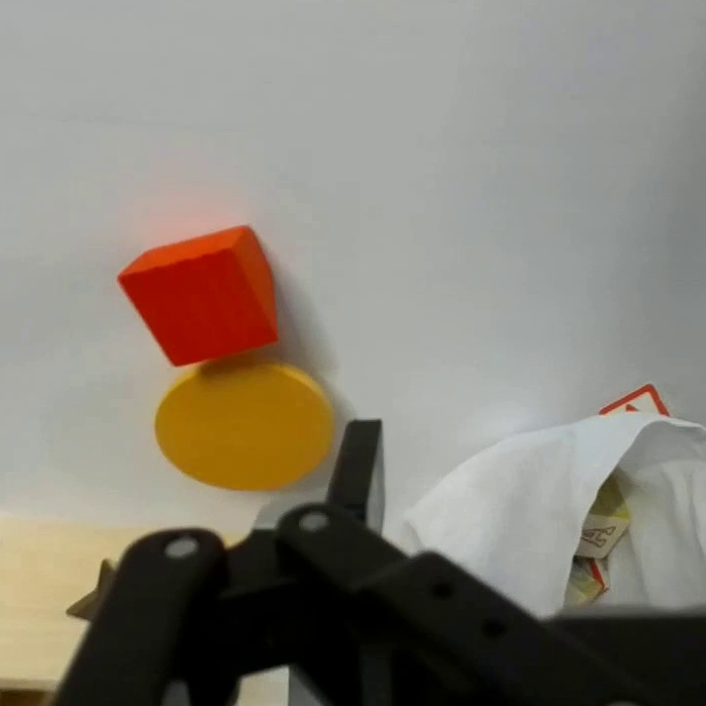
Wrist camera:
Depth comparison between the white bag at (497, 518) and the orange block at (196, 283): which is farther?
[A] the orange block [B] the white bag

B

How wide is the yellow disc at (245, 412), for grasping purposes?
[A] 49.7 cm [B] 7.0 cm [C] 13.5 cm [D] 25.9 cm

B

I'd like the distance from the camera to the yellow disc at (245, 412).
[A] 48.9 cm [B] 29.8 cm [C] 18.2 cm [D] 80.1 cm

B

